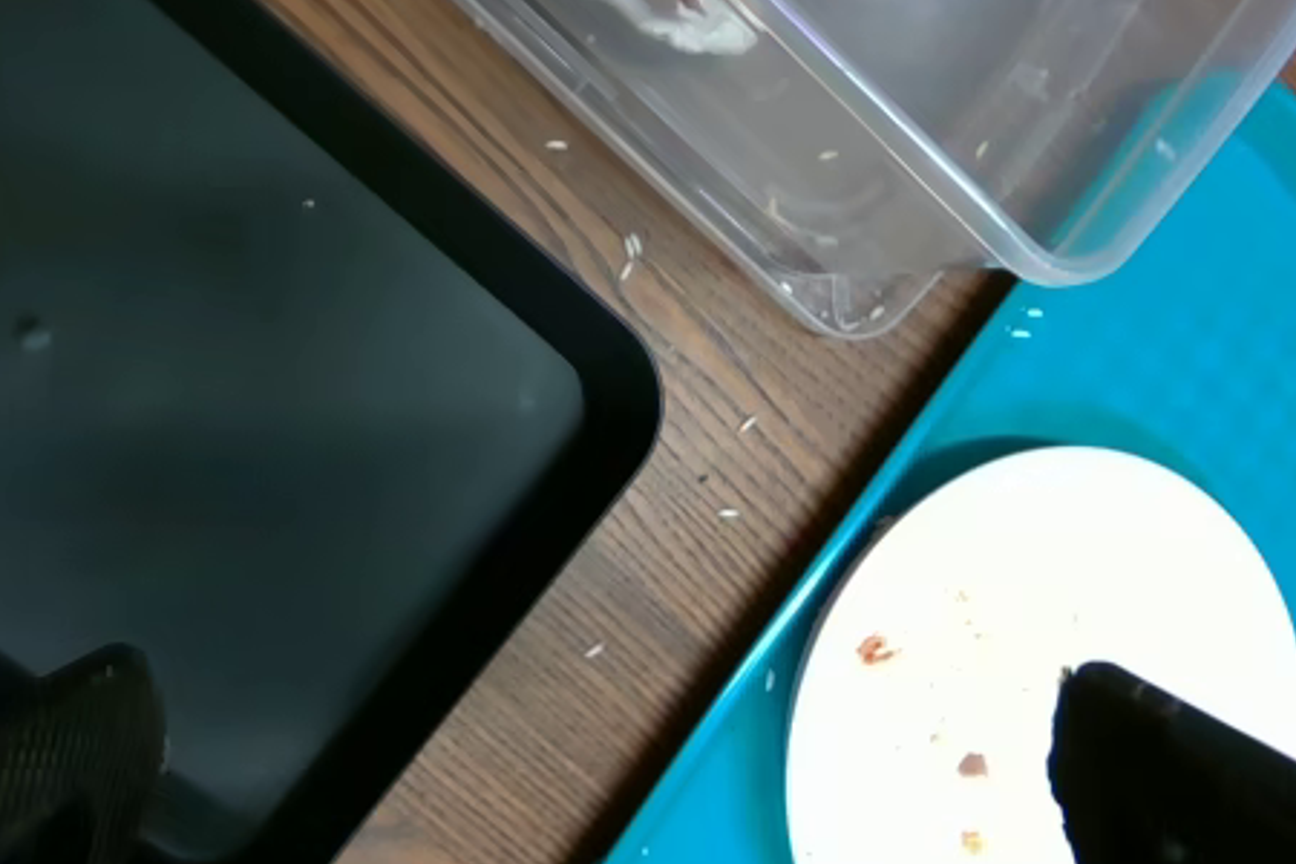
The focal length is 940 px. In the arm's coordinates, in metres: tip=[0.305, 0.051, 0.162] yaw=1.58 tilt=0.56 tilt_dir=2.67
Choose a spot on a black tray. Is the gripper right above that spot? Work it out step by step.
Black tray: at (156, 384)
Spot straight below the gripper: (436, 507)
Error right in the picture ≈ -0.072 m
Error up in the picture ≈ 0.033 m
Picture right, in the arm's axes = (cos(yaw), sin(yaw)) = (cos(1.58), sin(1.58)) = (-0.009, 1.000)
Picture up, in the arm's axes = (-sin(yaw), cos(yaw)) = (-1.000, -0.009)
Move = error right × picture right + error up × picture up = -0.072 × (-0.009, 1.000) + 0.033 × (-1.000, -0.009) = (-0.032, -0.072) m
Target = tip + move = (0.305, 0.051) + (-0.032, -0.072) = (0.273, -0.021) m
Distance to move = √((-0.032)² + (-0.072)²) = 0.079 m
Lined up (within 0.02 m)? 0.079 ≥ 0.02, so no
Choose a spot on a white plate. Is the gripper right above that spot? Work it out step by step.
White plate: at (1072, 563)
Spot straight below the gripper: (436, 507)
Error right in the picture ≈ 0.201 m
Error up in the picture ≈ -0.022 m
Picture right, in the arm's axes = (cos(yaw), sin(yaw)) = (cos(1.58), sin(1.58)) = (-0.009, 1.000)
Picture up, in the arm's axes = (-sin(yaw), cos(yaw)) = (-1.000, -0.009)
Move = error right × picture right + error up × picture up = 0.201 × (-0.009, 1.000) + (-0.022) × (-1.000, -0.009) = (0.020, 0.201) m
Target = tip + move = (0.305, 0.051) + (0.020, 0.201) = (0.325, 0.252) m
Distance to move = √(0.020² + 0.201²) = 0.202 m
Lined up (within 0.02 m)? 0.202 ≥ 0.02, so no
